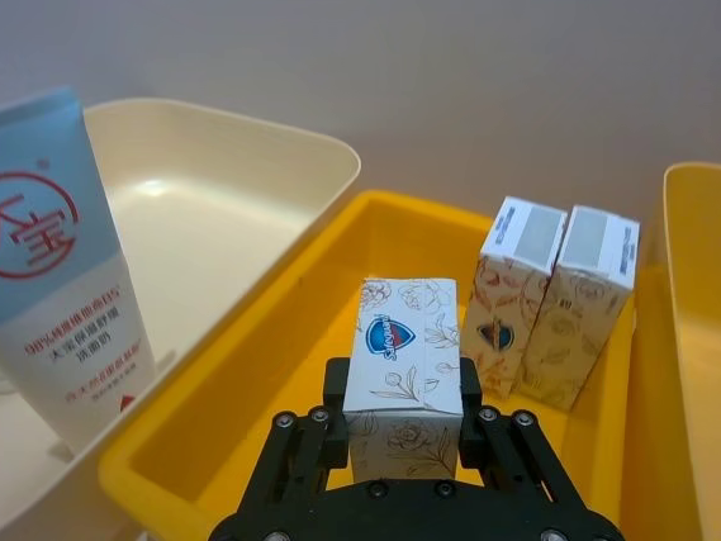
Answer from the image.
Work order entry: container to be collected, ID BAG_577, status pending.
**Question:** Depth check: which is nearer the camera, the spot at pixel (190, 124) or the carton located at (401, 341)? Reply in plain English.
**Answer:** It looks like the carton located at (401, 341) is nearer.

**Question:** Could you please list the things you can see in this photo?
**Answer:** I can see three small printed boxes, a blue and white tube, yellow and cream bins, and a black gripper.

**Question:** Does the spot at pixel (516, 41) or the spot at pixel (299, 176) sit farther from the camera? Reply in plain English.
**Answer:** The spot at pixel (299, 176), by depth.

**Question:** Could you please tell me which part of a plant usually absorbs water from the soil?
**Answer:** The roots usually absorb water from the soil.

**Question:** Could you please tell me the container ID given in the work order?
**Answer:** The container ID is BAG_577.

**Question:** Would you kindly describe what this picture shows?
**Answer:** A black gripper holds a small white box with floral line drawings above a yellow bin containing two similar boxes, with a blue and white tube in a cream bin to the left.

